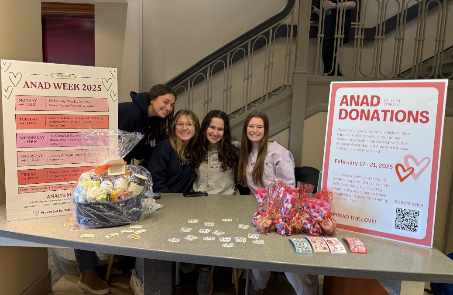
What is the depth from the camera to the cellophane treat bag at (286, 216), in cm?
127.3
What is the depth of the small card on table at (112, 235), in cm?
120.4
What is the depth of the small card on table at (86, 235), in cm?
118.7
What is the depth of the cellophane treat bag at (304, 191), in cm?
136.3
